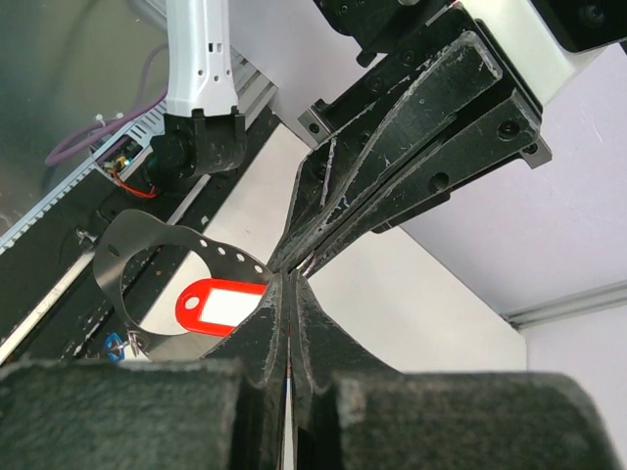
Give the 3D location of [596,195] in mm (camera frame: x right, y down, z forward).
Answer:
(469, -66, 719)

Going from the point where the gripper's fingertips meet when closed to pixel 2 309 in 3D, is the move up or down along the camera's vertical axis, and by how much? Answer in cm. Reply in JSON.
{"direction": "down", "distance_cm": 5.4}

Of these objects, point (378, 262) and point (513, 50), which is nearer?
point (513, 50)

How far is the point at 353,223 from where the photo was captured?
0.177 meters

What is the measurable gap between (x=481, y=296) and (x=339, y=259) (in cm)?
45.4

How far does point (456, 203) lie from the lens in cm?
81.8

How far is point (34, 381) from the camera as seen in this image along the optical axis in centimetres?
3.2

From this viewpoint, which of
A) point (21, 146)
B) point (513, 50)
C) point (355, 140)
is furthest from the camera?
point (21, 146)

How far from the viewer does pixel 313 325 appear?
0.098m

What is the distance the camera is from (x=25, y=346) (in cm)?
38.6

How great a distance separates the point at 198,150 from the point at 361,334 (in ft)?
1.244

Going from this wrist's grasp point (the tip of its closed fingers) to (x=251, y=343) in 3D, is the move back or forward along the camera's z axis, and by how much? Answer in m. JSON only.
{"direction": "back", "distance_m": 0.063}

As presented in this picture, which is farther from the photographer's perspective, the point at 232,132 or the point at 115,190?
the point at 115,190

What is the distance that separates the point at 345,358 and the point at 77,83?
58.4 cm

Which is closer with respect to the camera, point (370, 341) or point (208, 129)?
point (208, 129)

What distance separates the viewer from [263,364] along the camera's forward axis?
75 millimetres

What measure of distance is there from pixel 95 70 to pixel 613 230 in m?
0.865

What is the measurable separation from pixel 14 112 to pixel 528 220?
0.817m

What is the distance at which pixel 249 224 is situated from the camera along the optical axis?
23.91 inches

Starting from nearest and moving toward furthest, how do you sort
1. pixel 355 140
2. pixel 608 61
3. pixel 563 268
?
1. pixel 355 140
2. pixel 608 61
3. pixel 563 268

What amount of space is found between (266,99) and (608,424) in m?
0.795

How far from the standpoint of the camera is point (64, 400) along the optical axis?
3.1 centimetres

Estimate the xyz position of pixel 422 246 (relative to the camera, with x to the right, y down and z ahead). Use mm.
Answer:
(234, 24, 922)

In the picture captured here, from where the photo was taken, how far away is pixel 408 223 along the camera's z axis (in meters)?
0.897

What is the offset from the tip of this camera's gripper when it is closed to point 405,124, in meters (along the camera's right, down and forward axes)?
(0.046, -0.062, 0.024)

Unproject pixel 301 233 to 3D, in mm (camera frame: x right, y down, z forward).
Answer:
(-5, -1, 180)

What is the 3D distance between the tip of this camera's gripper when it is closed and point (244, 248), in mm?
447
